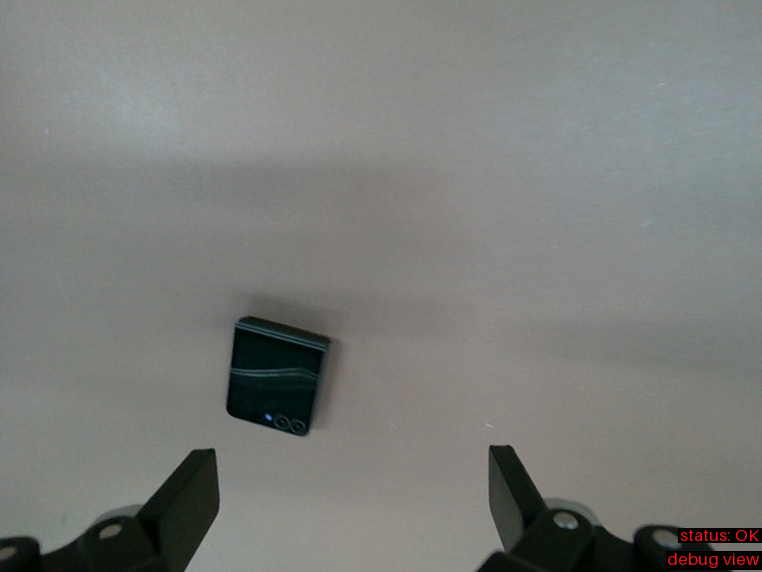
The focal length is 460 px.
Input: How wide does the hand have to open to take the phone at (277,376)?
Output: Close to 2.7 inches.
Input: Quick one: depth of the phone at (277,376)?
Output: Somewhere near 13.6 inches.
